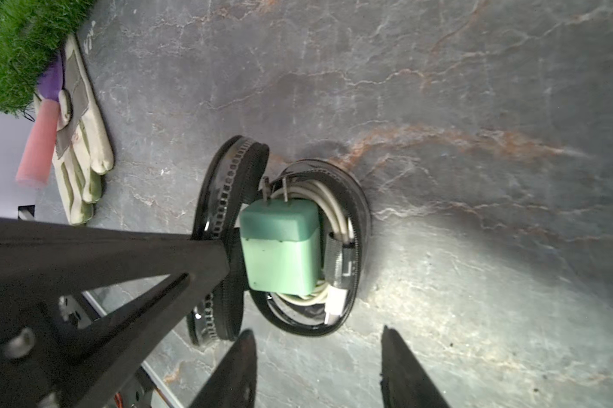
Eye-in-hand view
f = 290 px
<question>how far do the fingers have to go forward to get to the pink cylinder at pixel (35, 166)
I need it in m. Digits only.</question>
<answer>0.224</answer>
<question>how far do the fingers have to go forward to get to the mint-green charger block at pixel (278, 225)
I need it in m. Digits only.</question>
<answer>0.044</answer>
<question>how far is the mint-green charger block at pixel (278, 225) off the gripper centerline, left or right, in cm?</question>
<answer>left: 1.8</answer>
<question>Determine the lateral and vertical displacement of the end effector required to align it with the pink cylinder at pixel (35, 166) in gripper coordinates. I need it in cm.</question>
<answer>left: 30.9 / down: 3.7</answer>
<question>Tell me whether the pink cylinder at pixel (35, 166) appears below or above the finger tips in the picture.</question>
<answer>above</answer>
